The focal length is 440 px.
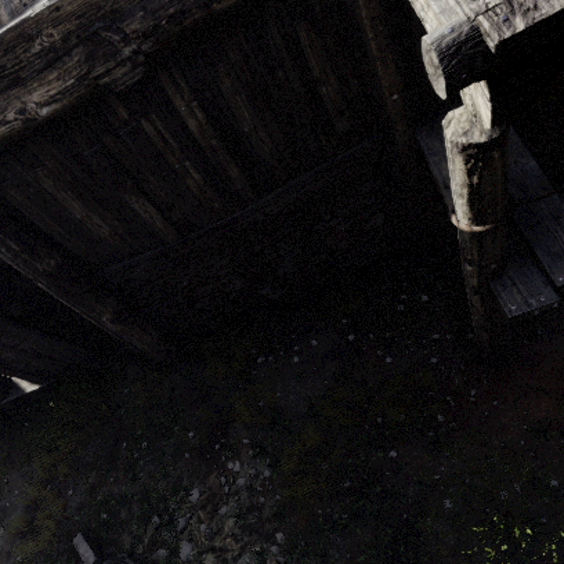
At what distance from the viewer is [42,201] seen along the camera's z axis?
5.50 metres

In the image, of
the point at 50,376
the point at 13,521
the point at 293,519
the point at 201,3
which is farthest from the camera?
the point at 50,376

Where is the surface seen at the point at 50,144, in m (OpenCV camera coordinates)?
(-2.44, -1.47, 4.94)

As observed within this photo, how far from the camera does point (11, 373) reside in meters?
8.26

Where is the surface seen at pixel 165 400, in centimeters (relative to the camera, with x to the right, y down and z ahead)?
(-199, 206, 786)

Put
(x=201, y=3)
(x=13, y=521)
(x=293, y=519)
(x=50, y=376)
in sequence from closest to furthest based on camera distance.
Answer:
(x=201, y=3) < (x=293, y=519) < (x=13, y=521) < (x=50, y=376)

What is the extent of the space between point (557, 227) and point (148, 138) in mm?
4354

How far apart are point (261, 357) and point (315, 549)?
299 centimetres

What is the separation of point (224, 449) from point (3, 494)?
447 centimetres

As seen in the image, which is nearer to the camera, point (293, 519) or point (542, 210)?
point (542, 210)

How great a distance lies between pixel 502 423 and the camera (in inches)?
218

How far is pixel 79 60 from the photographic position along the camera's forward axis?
4250 mm

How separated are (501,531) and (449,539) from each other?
2.46 feet

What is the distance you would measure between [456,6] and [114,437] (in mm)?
8002

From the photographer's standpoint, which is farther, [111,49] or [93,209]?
[93,209]

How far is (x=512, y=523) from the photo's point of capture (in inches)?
179

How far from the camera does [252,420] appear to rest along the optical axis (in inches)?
271

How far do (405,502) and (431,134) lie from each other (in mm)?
4567

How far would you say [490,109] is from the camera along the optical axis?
2.64 m

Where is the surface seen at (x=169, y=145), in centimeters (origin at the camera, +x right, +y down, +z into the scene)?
(-125, -154, 513)

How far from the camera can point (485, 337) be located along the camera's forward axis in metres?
5.24

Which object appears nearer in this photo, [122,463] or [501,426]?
[501,426]

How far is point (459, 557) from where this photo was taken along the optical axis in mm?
5038
